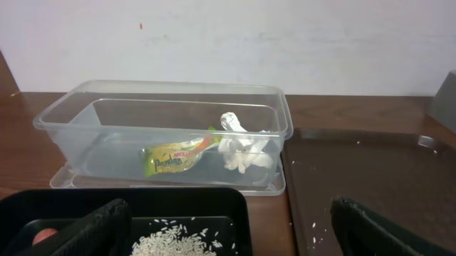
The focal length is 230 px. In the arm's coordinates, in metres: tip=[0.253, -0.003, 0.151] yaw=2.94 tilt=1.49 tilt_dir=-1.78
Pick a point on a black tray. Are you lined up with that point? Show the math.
Black tray: pixel (37, 210)
Where the gripper would land if lowered vertically: below the picture
Gap right in the picture ≈ -0.221 m
Gap up in the picture ≈ 0.118 m
Picture right, in the arm's axes = (cos(yaw), sin(yaw)) = (cos(2.94), sin(2.94)) = (-0.980, 0.200)
Picture up, in the arm's axes = (-sin(yaw), cos(yaw)) = (-0.200, -0.980)
Move = gap right × picture right + gap up × picture up = -0.221 × (-0.980, 0.200) + 0.118 × (-0.200, -0.980) = (0.193, -0.160) m
Target = tip + move = (0.253, -0.003) + (0.193, -0.160) = (0.446, -0.163) m
Length of the move = √(0.193² + (-0.160)²) = 0.251 m
Lined up (within 0.02 m)? 0.251 ≥ 0.02, so no
